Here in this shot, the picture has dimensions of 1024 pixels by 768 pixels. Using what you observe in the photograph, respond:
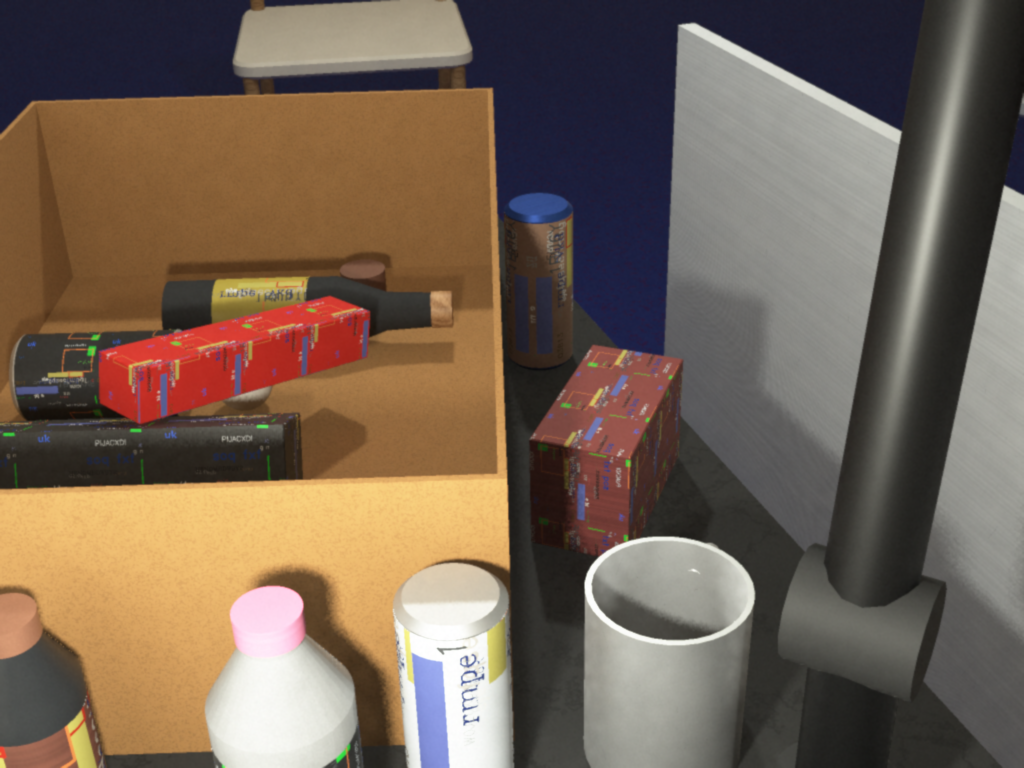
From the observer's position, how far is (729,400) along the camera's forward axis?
1508mm

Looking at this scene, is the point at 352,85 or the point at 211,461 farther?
the point at 352,85

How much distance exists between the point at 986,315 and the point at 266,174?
0.63 meters

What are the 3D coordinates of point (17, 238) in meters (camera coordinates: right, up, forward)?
(-0.408, 0.120, 1.059)

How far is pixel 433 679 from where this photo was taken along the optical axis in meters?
0.58

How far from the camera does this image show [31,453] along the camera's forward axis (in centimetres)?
79.2

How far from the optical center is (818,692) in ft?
1.87

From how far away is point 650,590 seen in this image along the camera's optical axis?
67.9 centimetres

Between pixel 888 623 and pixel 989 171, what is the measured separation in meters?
0.19

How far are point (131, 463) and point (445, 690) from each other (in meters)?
0.31

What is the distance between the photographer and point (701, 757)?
0.63 metres

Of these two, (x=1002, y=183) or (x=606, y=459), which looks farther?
(x=606, y=459)

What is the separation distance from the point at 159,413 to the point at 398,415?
203 mm

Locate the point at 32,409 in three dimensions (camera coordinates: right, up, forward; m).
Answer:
(-0.352, -0.019, 0.943)

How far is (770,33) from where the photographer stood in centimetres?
409.8

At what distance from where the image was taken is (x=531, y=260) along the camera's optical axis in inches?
38.54

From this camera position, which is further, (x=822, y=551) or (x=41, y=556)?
(x=41, y=556)
